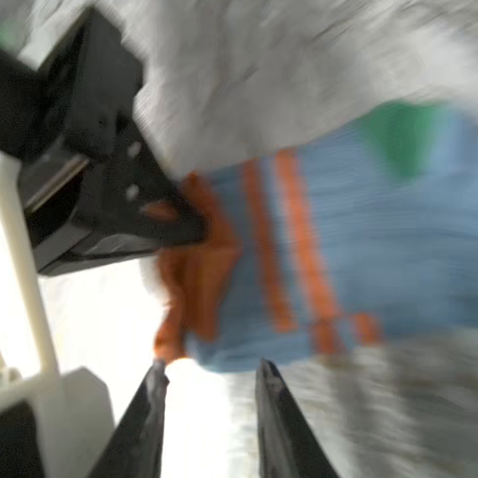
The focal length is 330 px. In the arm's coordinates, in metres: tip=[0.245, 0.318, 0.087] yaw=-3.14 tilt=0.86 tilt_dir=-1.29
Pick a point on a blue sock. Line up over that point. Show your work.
Blue sock: at (470, 240)
Spot straight below the gripper: (258, 357)
Gap right in the picture ≈ 0.105 m
Gap up in the picture ≈ 0.050 m
Picture right, in the arm's axes = (cos(yaw), sin(yaw)) = (cos(-3.14), sin(-3.14)) = (-1.000, -0.002)
Picture up, in the arm's axes = (-sin(yaw), cos(yaw)) = (0.002, -1.000)
Move = gap right · picture right + gap up · picture up = 0.105 · (-1.000, -0.002) + 0.050 · (0.002, -1.000) = (-0.105, -0.050) m
Goal = tip + move = (0.245, 0.318) + (-0.105, -0.050) = (0.140, 0.268) m
Distance to move = √((-0.105)² + (-0.050)²) = 0.116 m
Lined up before moving (within 0.02 m)? 0.116 ≥ 0.02, so no
